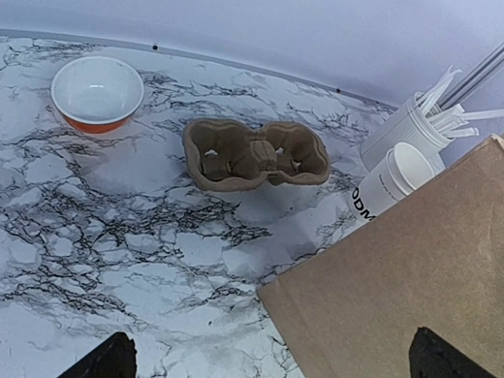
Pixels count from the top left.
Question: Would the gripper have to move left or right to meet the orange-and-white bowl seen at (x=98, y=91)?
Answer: left

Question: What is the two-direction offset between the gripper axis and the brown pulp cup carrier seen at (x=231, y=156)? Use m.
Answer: 0.053 to the left / 0.065 down

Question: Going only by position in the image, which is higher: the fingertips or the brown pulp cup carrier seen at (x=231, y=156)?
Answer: the brown pulp cup carrier seen at (x=231, y=156)

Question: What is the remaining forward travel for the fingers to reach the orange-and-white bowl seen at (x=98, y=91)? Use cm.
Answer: 33.3

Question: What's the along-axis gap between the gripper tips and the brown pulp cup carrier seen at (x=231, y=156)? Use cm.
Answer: 35.5

